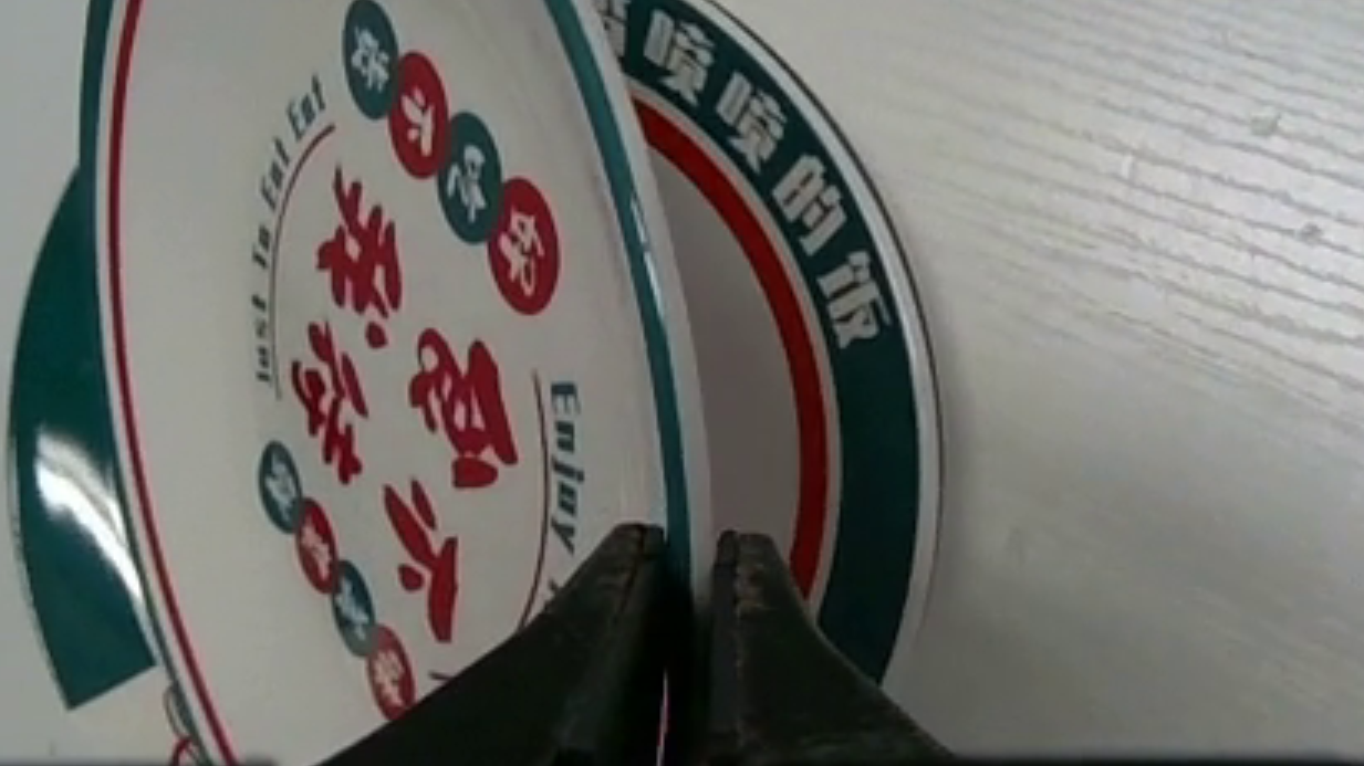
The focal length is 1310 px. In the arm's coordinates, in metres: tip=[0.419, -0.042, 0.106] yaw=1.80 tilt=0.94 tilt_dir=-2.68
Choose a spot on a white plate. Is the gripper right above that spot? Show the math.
White plate: pixel (399, 359)
Going straight down, the gripper lands at: (858, 520)
Gap right in the image ≈ -0.058 m
Gap up in the image ≈ 0.026 m
Image right, in the arm's axes = (cos(yaw), sin(yaw)) = (cos(1.80), sin(1.80)) = (-0.227, 0.974)
Image up, in the arm's axes = (-sin(yaw), cos(yaw)) = (-0.974, -0.227)
Move = gap right × image right + gap up × image up = -0.058 × (-0.227, 0.974) + 0.026 × (-0.974, -0.227) = (-0.012, -0.062) m
New position = tip + move = (0.419, -0.042) + (-0.012, -0.062) = (0.407, -0.104) m
Length of the move = √((-0.012)² + (-0.062)²) = 0.063 m
Lined up (within 0.02 m)? 0.063 ≥ 0.02, so no
